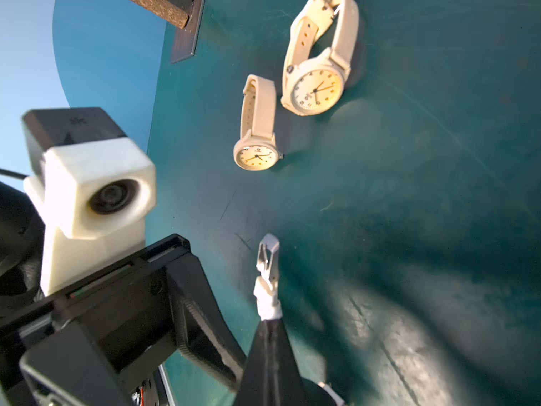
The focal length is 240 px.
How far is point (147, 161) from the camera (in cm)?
10.6
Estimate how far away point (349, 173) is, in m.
0.138
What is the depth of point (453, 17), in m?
0.106
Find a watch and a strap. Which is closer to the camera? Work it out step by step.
Watch: pixel (314, 78), depth ≈ 13.8 cm
Strap: pixel (259, 88), depth ≈ 16.0 cm
Compare the depths: 13.8 < 16.0
Closer: watch
